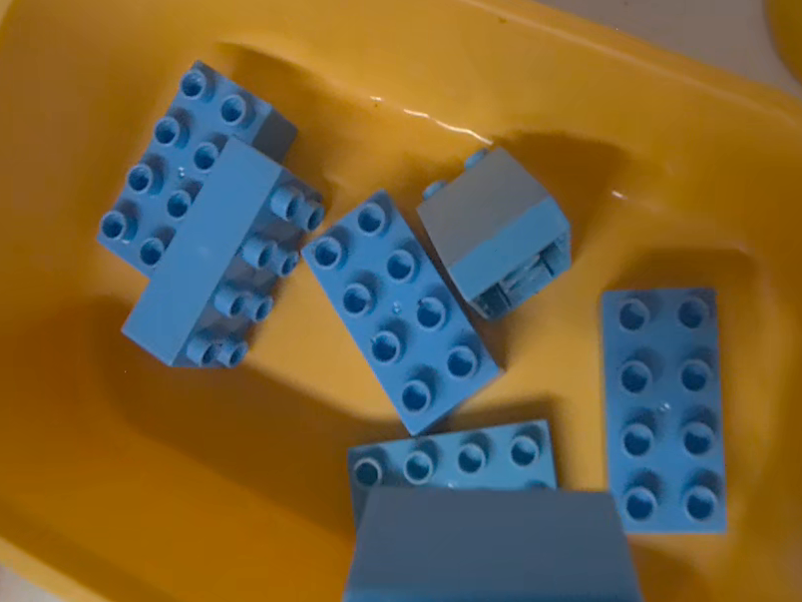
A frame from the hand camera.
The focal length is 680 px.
**Does the right half of the photo contain less or more of the small blue brick @ (x=661, y=324) than the left half?**
more

**Which vertical rule-of-thirds line is the small blue brick @ (x=661, y=324) nearer to: right or left?**
right

